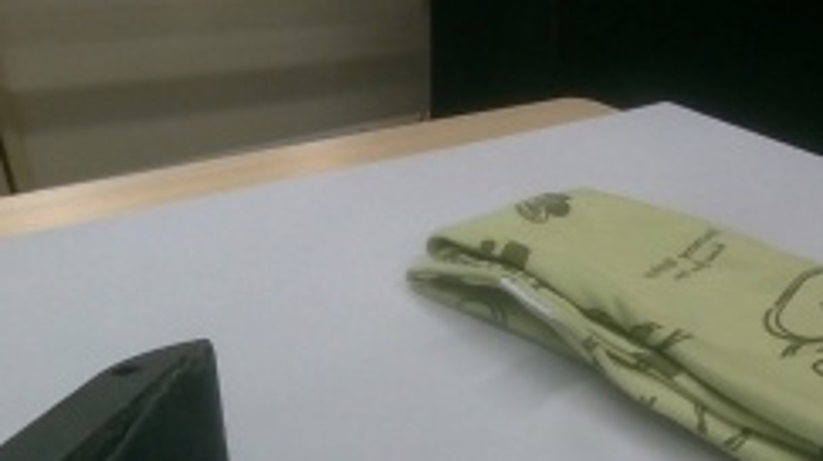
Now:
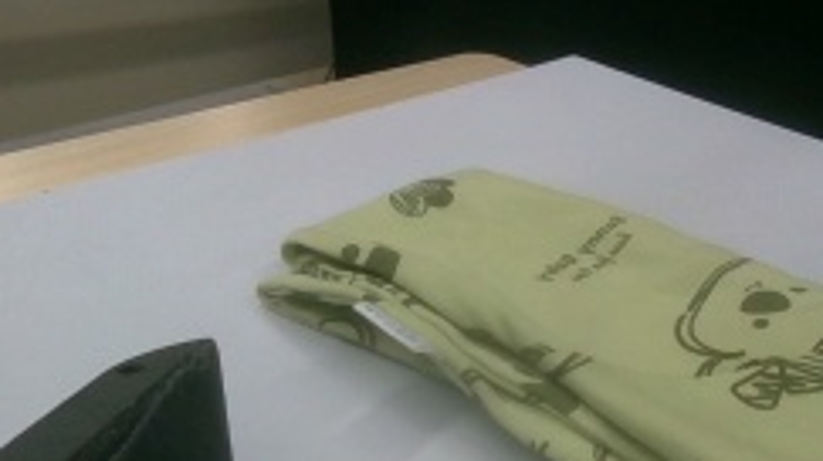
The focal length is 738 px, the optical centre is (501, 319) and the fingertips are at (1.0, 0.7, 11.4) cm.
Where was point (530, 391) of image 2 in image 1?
[640, 359]
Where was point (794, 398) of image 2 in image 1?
out of view
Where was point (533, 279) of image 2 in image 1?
[641, 275]
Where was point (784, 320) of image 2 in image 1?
out of view
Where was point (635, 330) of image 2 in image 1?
[729, 318]
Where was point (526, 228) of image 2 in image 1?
[634, 236]
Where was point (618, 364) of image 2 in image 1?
[714, 343]
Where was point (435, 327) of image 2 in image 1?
[560, 306]
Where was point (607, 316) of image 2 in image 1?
[705, 307]
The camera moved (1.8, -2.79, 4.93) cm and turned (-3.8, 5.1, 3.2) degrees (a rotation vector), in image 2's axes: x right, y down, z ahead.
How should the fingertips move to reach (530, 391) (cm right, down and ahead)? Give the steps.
Match in image 1: (640, 359)
Lens distortion: small
Corrected for the turn = (640, 359) rotated by (3.8, -5.1, -3.2) degrees = (573, 304)
Parallax in y = 304 - 391 = -87 px
Pixels from centre = 304 - 319 = -15 px
Depth = (focal length × move down - pixels from centre × move ahead) / parallax = (738 × (-2.79) - (-15) × 4.93) / (-87) = (-2059.02 - (-73.95)) / (-87) = -1985.07 / (-87) = 22.8 cm
Right of the camera = (x - centre x) × depth / focal length = (530 - 501) × 22.8 / 738 = 0.9 cm
Down from the camera = (y - centre y) × depth / focal length = (391 - 319) × 22.8 / 738 = 2.2 cm
Offset = (right, down, depth) - fingertips = (0.9, 2.2, 22.8) - (1.0, 0.7, 11.4) = (-0.1, 1.5, 11.4) cm
Between the fingers? no
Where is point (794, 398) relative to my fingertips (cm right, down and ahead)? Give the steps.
Match in image 1: out of view, so can't triangulate
Depth ≈ 21.7 cm
Right of the camera = (x - centre x) × depth / focal length = (794 - 501) × 21.7 / 738 = 8.6 cm
Down from the camera = (y - centre y) × depth / focal length = (398 - 319) × 21.7 / 738 = 2.3 cm
Offset = (right, down, depth) - fingertips = (8.6, 2.3, 21.7) - (1.0, 0.7, 11.4) = (7.6, 1.6, 10.3) cm
Between the fingers? no
